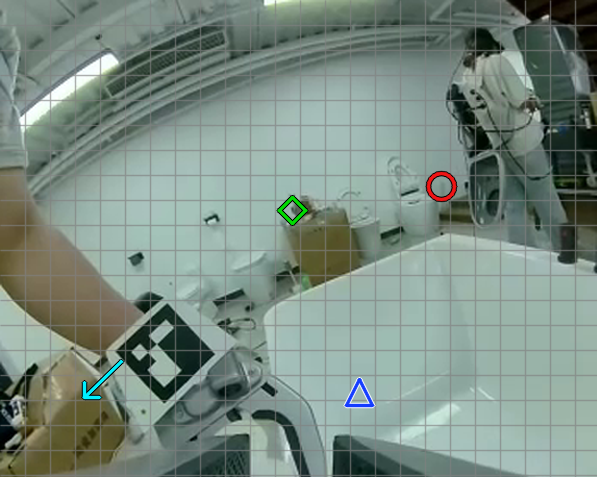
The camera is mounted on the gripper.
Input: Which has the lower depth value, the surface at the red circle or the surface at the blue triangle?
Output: The surface at the blue triangle is nearer the lens.
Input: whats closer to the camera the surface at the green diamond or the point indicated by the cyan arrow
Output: The point indicated by the cyan arrow is nearer the lens.
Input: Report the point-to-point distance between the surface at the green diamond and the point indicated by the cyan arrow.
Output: approx 2.58 metres
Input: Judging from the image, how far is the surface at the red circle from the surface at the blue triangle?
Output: Around 3.61 metres.
